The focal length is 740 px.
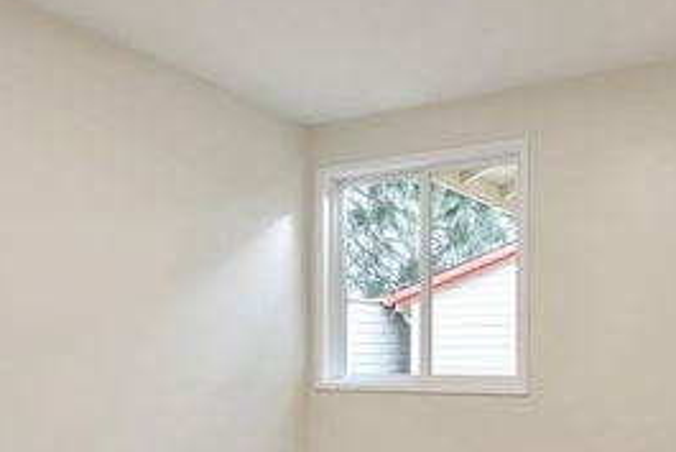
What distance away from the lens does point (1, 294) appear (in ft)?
9.78

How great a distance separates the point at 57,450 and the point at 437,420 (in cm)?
187

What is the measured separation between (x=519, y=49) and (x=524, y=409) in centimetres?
173

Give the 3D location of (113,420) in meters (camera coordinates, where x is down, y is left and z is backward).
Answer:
(0.86, 0.96, -3.28)

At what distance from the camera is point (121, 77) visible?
358 centimetres

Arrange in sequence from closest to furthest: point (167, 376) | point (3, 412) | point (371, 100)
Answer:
point (3, 412) → point (167, 376) → point (371, 100)

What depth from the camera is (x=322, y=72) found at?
3.80 m

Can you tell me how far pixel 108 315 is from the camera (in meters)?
3.34

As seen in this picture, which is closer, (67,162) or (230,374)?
(67,162)

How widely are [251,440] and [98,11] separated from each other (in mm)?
2150

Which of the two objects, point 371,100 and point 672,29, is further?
point 371,100

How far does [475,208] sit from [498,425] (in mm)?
1200

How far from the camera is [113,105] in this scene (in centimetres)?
353

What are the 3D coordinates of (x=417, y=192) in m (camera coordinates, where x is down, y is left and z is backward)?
(-0.17, -0.48, -4.31)

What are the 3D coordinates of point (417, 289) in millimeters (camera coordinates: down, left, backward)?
(378, -469, -4219)

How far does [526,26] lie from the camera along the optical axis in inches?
125

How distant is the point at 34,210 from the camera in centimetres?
315

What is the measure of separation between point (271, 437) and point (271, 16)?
86.6 inches

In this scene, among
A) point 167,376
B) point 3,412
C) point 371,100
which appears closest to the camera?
point 3,412

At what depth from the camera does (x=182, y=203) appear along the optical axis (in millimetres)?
3768

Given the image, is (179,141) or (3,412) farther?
(179,141)

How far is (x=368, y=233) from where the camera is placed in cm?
450

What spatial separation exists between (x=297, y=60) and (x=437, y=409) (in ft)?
6.26
